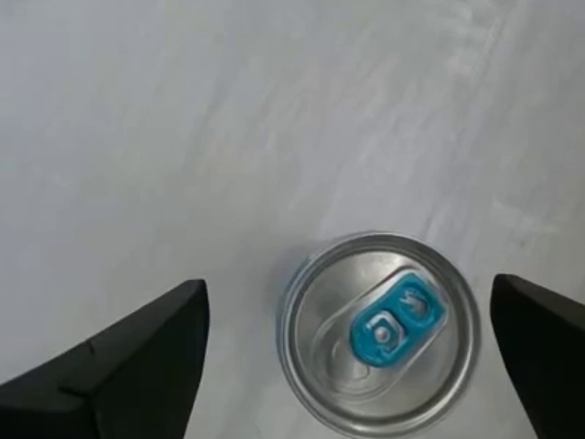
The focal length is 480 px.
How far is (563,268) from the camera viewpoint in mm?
266

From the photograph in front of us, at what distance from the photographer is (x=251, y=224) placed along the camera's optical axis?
25.9cm

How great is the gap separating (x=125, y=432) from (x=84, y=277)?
0.203 m

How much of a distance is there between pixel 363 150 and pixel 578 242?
13.4cm

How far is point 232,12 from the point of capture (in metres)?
0.267

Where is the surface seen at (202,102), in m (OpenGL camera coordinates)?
(-0.048, 0.063, -0.262)

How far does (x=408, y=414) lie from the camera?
12.3cm

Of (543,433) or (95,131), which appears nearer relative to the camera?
(543,433)

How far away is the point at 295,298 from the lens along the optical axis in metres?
0.128

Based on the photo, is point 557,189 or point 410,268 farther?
point 557,189

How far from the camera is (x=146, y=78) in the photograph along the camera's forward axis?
262 mm

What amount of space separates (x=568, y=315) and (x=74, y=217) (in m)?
0.237

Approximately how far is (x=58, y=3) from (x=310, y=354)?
0.243 meters

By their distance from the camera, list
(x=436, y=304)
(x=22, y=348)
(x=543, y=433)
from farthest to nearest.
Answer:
(x=22, y=348)
(x=436, y=304)
(x=543, y=433)

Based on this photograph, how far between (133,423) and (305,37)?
9.47 inches

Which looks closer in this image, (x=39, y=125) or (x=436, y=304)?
(x=436, y=304)

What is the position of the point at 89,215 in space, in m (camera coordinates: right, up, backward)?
(-0.107, 0.002, -0.255)

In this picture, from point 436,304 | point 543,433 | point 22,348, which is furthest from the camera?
point 22,348

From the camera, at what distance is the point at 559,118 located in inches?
10.75

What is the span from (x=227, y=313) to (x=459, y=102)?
6.86 inches

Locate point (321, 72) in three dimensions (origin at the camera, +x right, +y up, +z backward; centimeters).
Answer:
(1.7, 8.1, -26.8)

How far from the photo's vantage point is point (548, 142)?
27.2 centimetres

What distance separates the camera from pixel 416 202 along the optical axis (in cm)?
26.4
